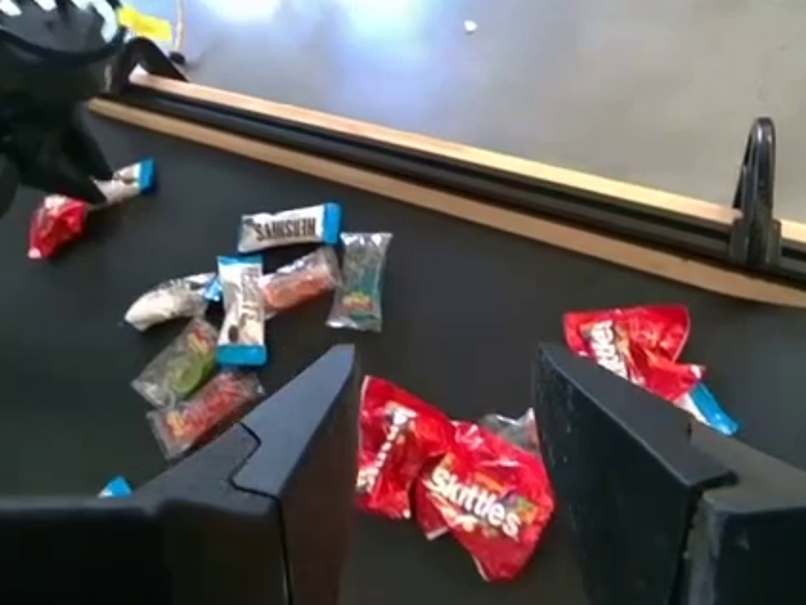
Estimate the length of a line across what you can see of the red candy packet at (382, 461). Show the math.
True size ≈ 6.9 cm
Opposite edges: (360, 505), (415, 396)
Size in pixels = √((415 - 360)² + (505 - 396)²) = 122 px
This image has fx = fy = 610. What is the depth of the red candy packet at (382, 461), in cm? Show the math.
Depth = focal length · true size / size in pixels = 610 · 6.9 / 122 = 34.5 cm
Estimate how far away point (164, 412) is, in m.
0.424
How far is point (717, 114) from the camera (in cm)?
142.1
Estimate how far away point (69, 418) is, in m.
0.458
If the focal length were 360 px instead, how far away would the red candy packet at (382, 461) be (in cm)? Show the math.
Depth = focal length · true size / size in pixels = 360 · 6.9 / 122 = 20.4 cm
